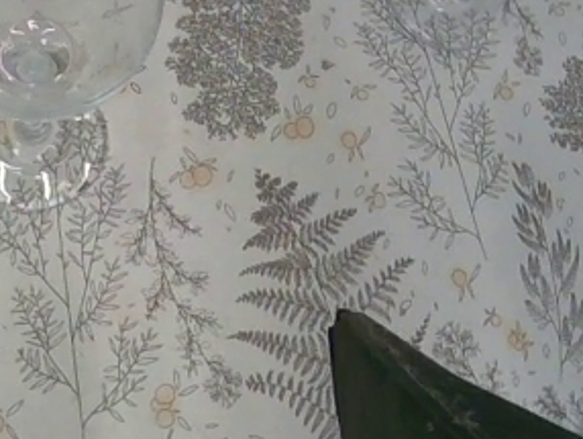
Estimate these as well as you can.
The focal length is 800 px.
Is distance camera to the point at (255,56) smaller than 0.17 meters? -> No.
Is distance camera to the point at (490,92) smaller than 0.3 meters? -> No.
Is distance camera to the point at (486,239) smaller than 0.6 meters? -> Yes.
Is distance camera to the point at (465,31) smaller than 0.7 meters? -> Yes.
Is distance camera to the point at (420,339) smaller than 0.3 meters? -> No.
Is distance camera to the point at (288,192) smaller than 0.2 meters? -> No.
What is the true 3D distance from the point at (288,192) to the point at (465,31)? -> Measured point to point, the point at (288,192) and the point at (465,31) are 0.140 meters apart.
